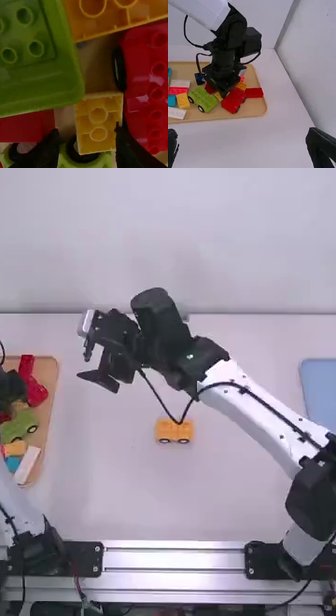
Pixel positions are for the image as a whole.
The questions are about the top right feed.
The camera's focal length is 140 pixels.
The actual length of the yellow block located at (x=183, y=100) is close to 53 millimeters.
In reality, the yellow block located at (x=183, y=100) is 34 millimeters wide.
